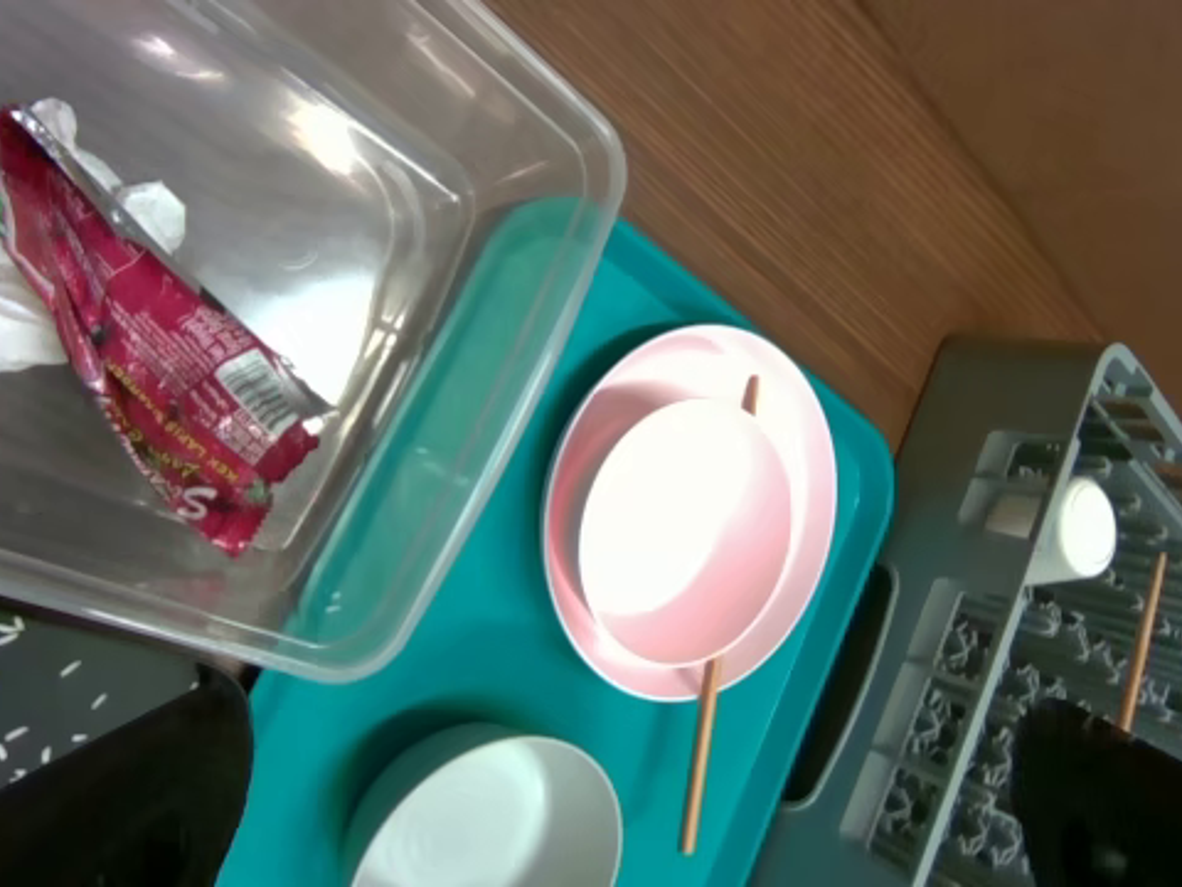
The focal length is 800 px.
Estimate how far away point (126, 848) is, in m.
0.07
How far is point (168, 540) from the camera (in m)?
0.28
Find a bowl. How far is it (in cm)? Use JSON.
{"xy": [488, 811], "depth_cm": 35.9}
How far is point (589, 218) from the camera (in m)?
0.25
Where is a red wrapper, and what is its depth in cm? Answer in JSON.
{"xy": [203, 397], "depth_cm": 26.5}
